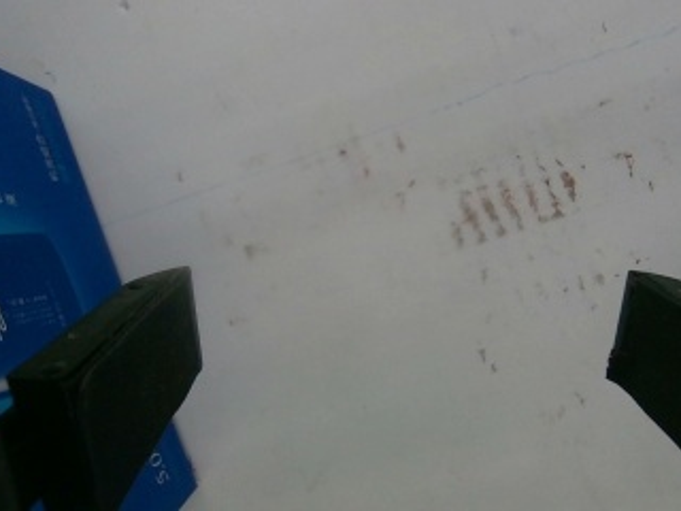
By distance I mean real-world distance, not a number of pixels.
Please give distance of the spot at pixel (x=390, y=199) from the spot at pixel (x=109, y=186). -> I get 16.2cm.
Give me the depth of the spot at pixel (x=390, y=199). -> I'd estimate 25.7cm.
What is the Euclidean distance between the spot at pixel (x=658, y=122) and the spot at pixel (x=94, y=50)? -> ~31.7cm
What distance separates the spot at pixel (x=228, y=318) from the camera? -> 26.9cm.
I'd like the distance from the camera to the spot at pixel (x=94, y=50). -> It's about 26.9cm away.
